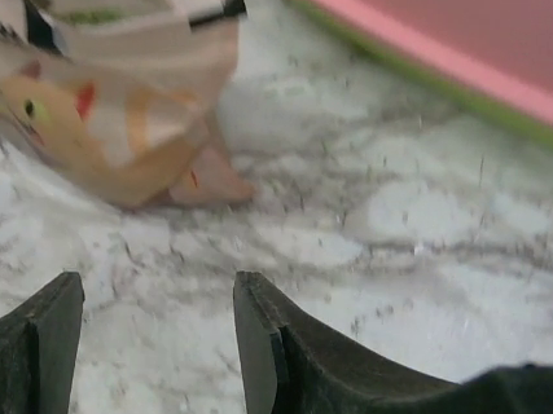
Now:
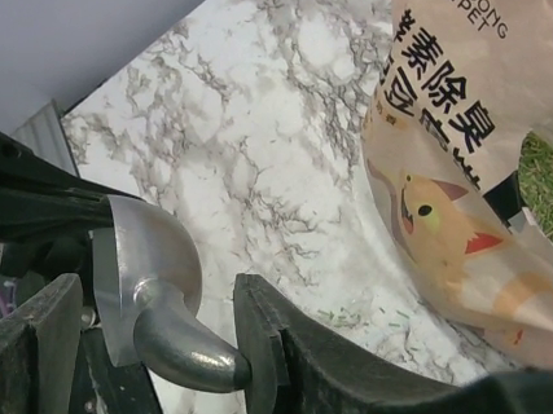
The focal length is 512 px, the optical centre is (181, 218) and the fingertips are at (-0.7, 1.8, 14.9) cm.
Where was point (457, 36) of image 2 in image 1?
out of view
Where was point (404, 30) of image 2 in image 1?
out of view
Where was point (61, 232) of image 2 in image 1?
out of view
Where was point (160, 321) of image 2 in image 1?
out of view
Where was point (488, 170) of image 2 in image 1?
[13, 14]
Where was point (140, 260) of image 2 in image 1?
out of view
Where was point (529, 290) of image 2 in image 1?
[141, 111]
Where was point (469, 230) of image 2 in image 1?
[70, 98]
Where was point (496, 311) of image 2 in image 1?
[136, 153]
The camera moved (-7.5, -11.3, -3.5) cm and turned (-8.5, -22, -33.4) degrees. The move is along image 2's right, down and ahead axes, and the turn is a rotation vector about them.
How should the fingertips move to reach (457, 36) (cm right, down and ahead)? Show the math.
Match in image 1: out of view, so can't triangulate
Depth by eye ≈ 26.7 cm
Right of the camera ≈ 14.6 cm
Down from the camera ≈ -9.6 cm
Offset = (right, down, depth) − fingertips = (14.6, -9.6, 26.7) − (-0.7, 1.8, 14.9) = (15.3, -11.4, 11.8) cm
Is that point where the fingertips would close? no
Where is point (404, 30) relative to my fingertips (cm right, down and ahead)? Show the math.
Match in image 1: out of view, so can't triangulate
Depth by eye ≈ 29.6 cm
Right of the camera ≈ 13.1 cm
Down from the camera ≈ -11.0 cm
Offset = (right, down, depth) − fingertips = (13.1, -11.0, 29.6) − (-0.7, 1.8, 14.9) = (13.8, -12.8, 14.7) cm
Is that point where the fingertips would close? no
